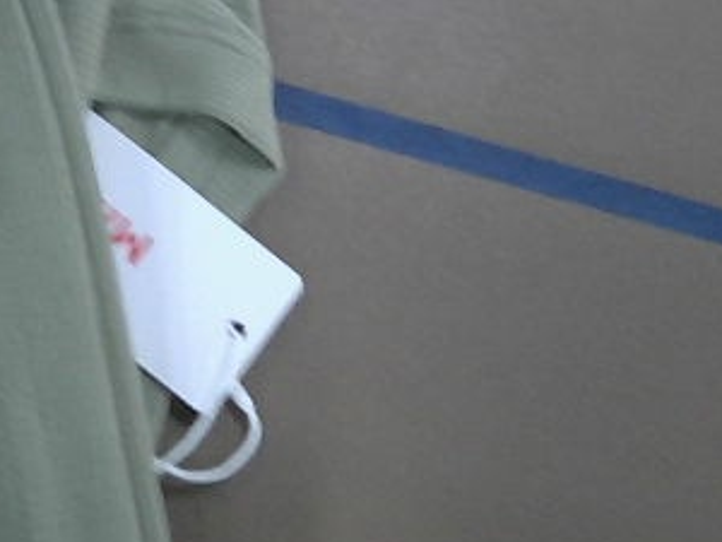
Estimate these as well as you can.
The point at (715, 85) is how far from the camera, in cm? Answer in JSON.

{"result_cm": 31.8}

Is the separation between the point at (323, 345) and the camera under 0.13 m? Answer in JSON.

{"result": false}

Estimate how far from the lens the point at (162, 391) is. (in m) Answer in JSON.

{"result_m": 0.239}

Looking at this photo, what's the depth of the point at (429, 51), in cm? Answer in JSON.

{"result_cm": 28.8}

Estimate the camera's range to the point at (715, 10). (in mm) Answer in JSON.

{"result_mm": 326}

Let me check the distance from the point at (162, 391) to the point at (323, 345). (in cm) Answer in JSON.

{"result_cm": 3.9}

